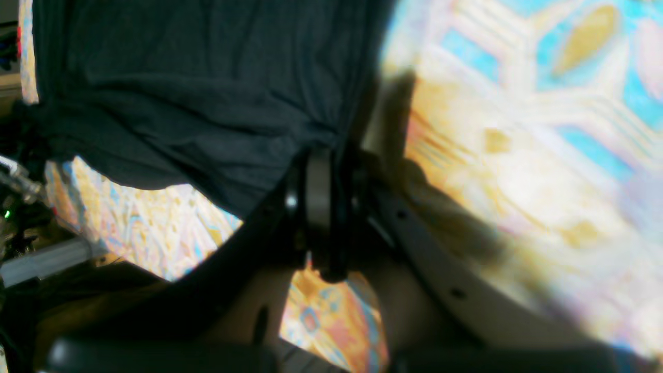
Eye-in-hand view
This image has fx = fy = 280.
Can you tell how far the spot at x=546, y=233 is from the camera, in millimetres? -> About 79 millimetres.
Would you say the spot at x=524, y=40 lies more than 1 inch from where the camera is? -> Yes.
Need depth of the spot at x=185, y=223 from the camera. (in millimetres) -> About 232 millimetres.
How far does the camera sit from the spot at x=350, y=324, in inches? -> About 5.4 inches.
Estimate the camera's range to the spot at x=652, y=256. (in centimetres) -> About 6.7 centimetres.
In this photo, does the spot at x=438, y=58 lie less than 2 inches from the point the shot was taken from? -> No.
